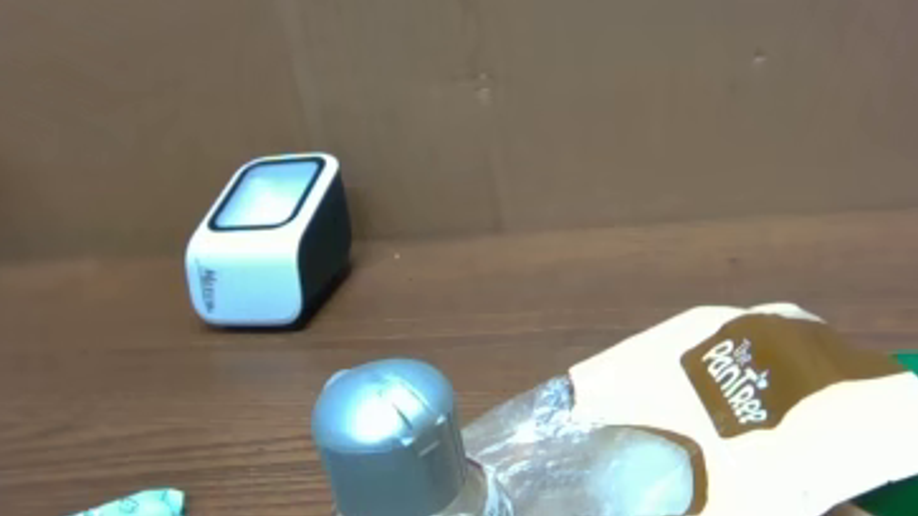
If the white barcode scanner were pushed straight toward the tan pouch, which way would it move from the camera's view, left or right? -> Right
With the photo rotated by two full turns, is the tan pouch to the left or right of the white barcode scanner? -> Right
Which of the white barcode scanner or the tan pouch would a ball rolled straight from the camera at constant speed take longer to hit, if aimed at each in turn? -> The white barcode scanner
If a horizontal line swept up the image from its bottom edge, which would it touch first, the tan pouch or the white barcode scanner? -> The tan pouch
